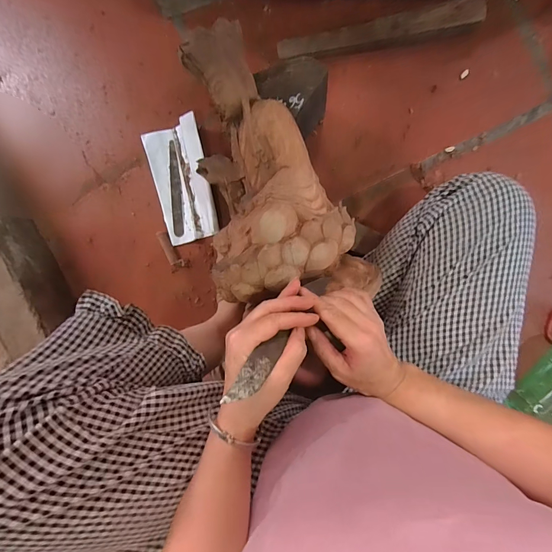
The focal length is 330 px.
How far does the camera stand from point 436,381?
35.5 centimetres

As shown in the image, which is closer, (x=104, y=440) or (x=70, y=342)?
(x=104, y=440)

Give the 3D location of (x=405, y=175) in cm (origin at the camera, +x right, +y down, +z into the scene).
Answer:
(22.6, -17.5, 58.0)

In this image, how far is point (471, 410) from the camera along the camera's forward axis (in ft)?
1.07

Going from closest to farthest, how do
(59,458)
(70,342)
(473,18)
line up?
(59,458) → (70,342) → (473,18)

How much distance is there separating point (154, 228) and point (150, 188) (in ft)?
0.25

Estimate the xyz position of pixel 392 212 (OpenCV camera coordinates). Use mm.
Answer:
(208, -112, 591)

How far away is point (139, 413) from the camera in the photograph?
298 millimetres

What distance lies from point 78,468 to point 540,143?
0.75 m

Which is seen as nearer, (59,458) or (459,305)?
(59,458)

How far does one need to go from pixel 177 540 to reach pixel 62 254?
0.56m

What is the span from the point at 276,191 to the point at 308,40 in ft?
1.06

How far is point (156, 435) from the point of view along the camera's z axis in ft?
1.02

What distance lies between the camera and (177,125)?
0.61m

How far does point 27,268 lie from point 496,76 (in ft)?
2.88

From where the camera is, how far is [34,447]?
25.3cm

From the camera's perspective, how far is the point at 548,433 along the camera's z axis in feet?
0.99

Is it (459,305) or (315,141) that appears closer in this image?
(459,305)

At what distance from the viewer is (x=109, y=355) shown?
1.128 feet

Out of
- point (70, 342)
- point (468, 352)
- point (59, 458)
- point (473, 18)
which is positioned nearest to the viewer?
point (59, 458)

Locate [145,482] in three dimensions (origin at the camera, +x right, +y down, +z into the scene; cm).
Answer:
(-11.5, 18.3, 29.5)

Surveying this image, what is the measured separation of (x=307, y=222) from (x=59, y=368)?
0.29 metres

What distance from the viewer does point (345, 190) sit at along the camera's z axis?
1.935 feet
